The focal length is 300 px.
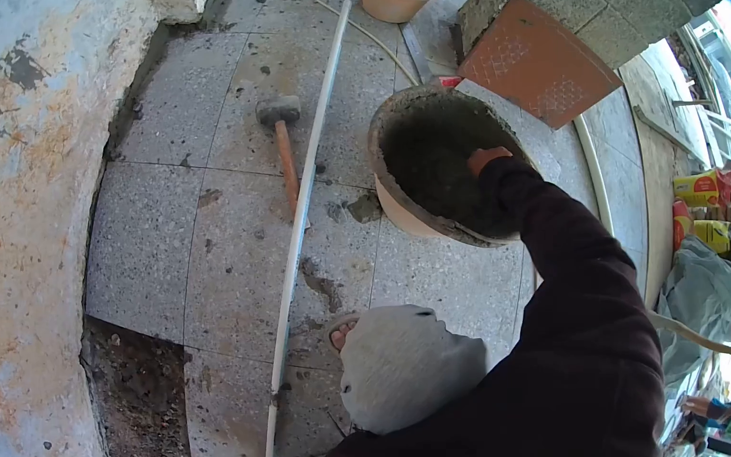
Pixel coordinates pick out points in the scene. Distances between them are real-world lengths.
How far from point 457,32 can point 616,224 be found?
84.2 centimetres

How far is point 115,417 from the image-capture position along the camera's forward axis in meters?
0.451

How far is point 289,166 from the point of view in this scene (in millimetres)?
563

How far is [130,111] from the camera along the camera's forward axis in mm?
511

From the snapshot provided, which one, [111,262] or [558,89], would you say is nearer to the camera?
[111,262]

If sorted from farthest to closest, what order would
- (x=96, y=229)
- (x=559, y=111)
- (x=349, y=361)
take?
1. (x=559, y=111)
2. (x=96, y=229)
3. (x=349, y=361)

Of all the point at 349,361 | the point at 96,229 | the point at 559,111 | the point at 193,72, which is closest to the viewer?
the point at 349,361

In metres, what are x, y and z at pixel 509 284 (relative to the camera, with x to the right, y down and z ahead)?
(0.367, 0.140, 0.676)

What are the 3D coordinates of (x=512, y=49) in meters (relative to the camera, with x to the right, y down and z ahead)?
(0.358, -0.429, 0.545)

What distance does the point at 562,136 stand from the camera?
764mm

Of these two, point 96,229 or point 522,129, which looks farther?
point 522,129

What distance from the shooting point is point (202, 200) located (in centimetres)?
55.2

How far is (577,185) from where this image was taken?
2.472 ft

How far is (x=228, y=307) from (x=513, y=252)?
2.241 ft

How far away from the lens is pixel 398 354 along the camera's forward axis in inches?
9.13

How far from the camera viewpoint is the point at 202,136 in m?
0.563

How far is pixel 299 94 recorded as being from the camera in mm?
609

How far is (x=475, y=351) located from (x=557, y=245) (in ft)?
0.497

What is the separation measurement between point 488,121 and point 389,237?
0.313 m

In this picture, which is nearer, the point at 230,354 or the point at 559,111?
the point at 230,354

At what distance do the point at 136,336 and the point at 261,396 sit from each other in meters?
0.342

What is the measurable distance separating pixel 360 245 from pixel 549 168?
1.939 feet

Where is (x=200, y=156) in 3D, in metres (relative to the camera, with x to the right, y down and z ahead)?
(-0.358, -0.162, 0.558)
